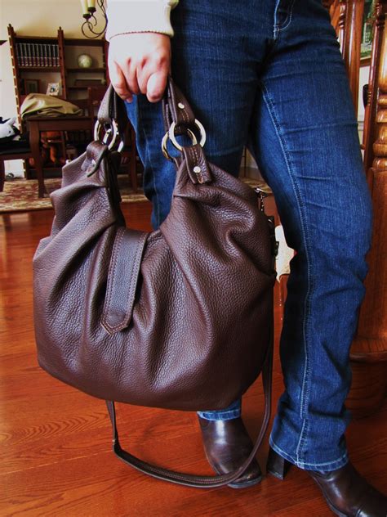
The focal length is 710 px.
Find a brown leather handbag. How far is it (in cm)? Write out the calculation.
Location: (157, 287)
Edges: (112, 91), (190, 483)
Size in the image = sqrt((190 - 112)**2 + (483 - 91)**2) = 400 px
Physical size ~ 54.8 cm
Distance = focal length * physical size / size in the image = 710 * 54.8 / 400 = 97.3 cm
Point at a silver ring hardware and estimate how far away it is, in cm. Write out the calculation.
Location: (188, 130)
Edges: (169, 137), (205, 132)
Size in the image = sqrt((205 - 169)**2 + (137 - 132)**2) = 36 px
Physical size ~ 4.9 cm
Distance = focal length * physical size / size in the image = 710 * 4.9 / 36 = 96.6 cm
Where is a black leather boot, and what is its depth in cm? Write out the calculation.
Location: (229, 449)
Edges: (199, 416), (252, 485)
Size in the image = sqrt((252 - 199)**2 + (485 - 416)**2) = 87 px
Physical size ~ 15.1 cm
Distance = focal length * physical size / size in the image = 710 * 15.1 / 87 = 123.2 cm
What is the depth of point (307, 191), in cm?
103.9
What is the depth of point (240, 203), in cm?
95.7
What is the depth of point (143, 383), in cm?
97.5
